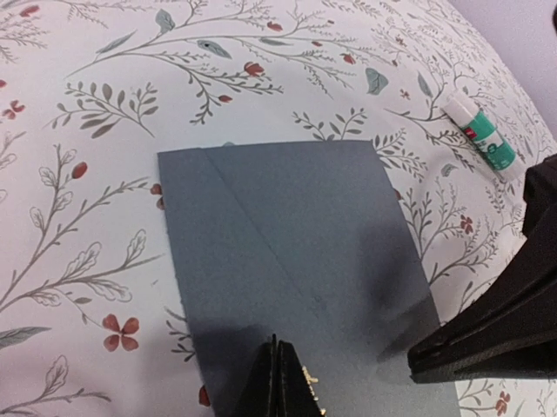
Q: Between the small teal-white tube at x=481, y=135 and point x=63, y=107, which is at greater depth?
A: The small teal-white tube at x=481, y=135.
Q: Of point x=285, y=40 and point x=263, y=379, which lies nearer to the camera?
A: Point x=263, y=379.
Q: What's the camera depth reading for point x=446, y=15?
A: 36.8 cm.
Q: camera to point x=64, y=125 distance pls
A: 10.5 cm.
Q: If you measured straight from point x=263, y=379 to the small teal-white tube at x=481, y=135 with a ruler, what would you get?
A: 22.7 cm.
